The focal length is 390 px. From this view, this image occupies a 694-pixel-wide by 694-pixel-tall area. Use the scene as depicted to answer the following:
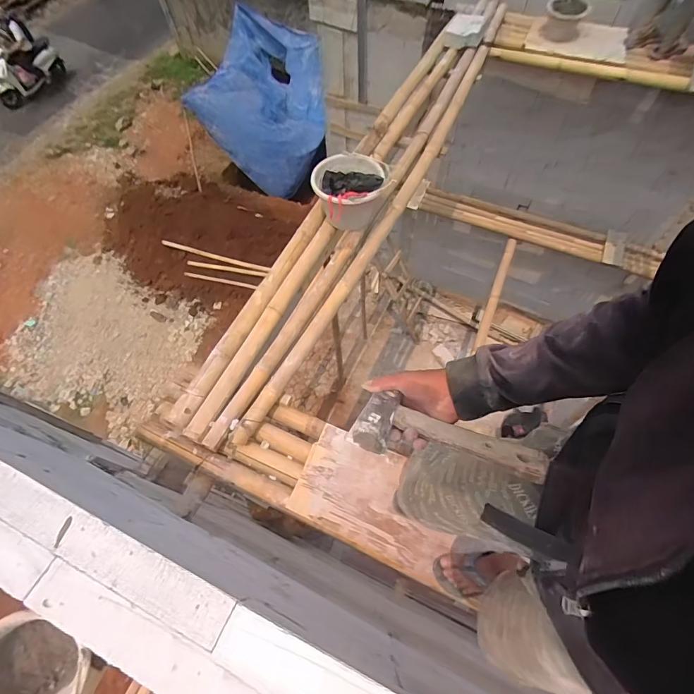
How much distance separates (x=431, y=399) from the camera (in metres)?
0.514

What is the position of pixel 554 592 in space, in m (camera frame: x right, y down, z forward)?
(0.219, 0.261, 0.418)

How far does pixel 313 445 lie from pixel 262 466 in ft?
0.587

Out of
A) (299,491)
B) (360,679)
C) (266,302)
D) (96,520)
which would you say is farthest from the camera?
(266,302)

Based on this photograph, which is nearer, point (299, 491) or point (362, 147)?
point (299, 491)

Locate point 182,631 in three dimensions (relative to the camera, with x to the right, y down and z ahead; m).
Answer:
(-0.254, 0.439, 0.607)

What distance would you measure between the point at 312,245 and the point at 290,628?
1299mm

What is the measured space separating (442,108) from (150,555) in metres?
2.283

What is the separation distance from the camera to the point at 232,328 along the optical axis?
146.5 cm

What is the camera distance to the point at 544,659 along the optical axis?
1.719ft

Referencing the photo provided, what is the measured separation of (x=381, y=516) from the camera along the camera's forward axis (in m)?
1.193

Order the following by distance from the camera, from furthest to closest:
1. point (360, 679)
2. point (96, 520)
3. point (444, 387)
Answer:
point (96, 520) → point (360, 679) → point (444, 387)

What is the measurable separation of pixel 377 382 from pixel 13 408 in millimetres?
1850

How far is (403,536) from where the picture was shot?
1.171 m

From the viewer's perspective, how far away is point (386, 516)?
1.193 meters

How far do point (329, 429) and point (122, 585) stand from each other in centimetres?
77.1

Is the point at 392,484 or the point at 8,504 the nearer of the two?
the point at 8,504

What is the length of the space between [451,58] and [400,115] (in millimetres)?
581

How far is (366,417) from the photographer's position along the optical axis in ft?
1.697

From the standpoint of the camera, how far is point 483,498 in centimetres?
59.0

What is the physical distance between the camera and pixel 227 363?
1384 mm

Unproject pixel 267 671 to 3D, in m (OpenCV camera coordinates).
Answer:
(-0.119, 0.486, 0.591)

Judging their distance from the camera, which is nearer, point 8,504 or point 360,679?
point 360,679
